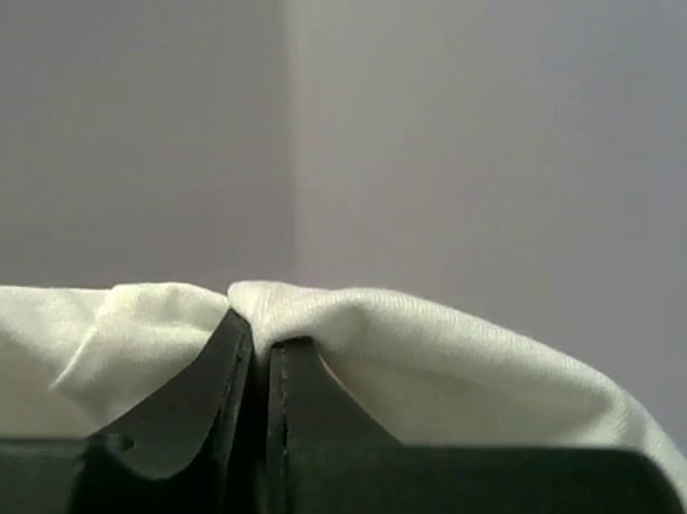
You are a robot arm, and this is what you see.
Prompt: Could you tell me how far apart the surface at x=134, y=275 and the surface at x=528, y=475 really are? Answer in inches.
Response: 14 inches.

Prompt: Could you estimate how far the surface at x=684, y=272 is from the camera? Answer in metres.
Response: 0.25 metres.

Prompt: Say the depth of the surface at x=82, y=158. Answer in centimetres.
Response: 34 centimetres.

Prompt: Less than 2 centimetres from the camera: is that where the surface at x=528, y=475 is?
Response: No.

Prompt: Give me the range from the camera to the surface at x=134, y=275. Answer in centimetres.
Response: 38 centimetres.

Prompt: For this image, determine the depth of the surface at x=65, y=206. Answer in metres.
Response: 0.35 metres.

